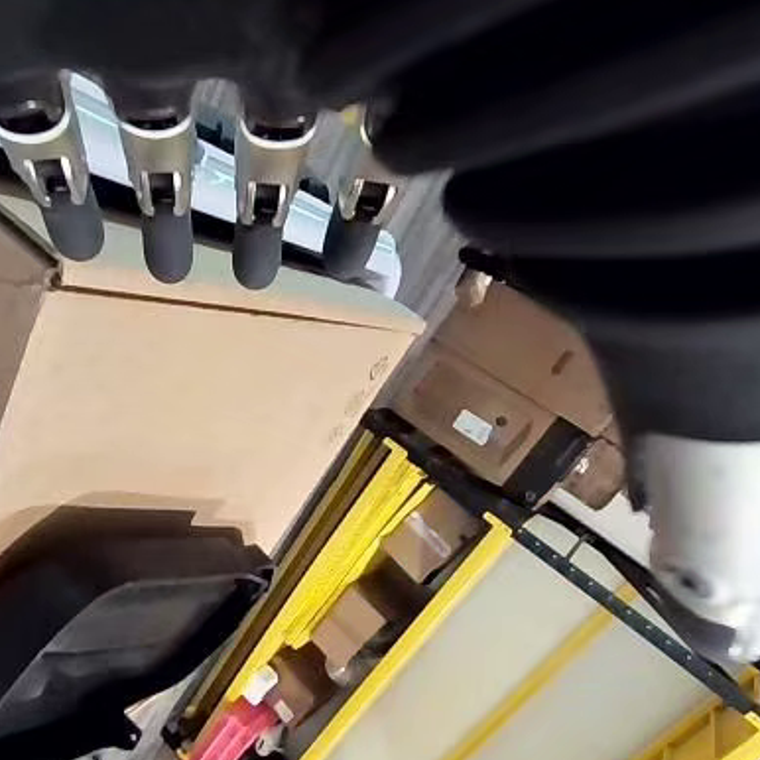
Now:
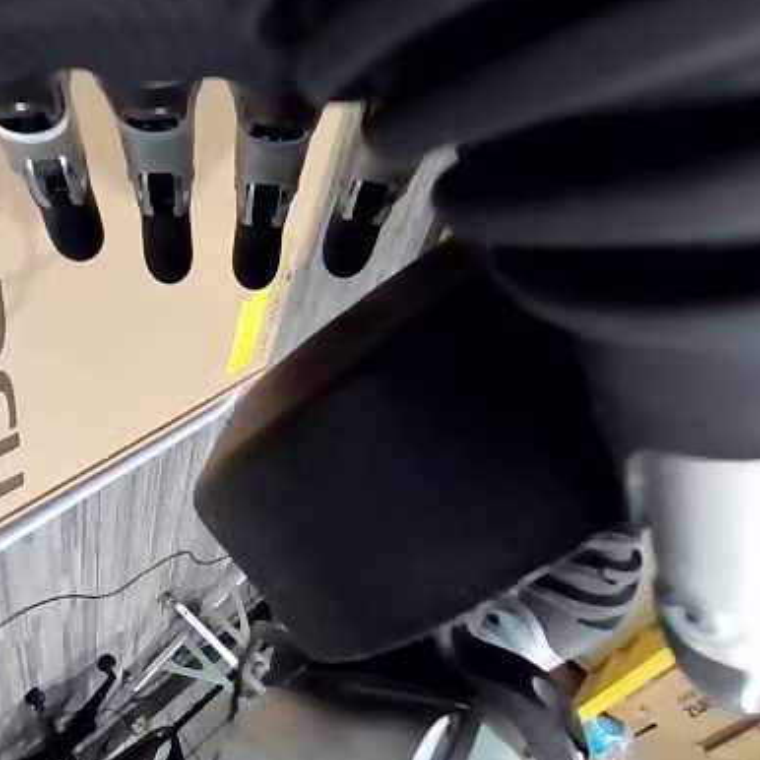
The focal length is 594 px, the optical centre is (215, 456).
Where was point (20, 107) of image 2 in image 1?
on the gripper
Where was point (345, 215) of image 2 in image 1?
on the gripper
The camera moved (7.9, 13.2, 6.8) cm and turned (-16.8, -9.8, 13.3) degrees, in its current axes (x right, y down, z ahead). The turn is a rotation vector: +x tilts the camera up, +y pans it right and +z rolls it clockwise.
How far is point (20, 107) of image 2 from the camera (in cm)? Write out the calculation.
Match in image 1: it moves with the camera, so can't triangulate
Depth ≈ 8.9 cm
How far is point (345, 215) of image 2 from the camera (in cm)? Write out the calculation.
Match in image 1: it moves with the camera, so can't triangulate
Depth ≈ 15.5 cm
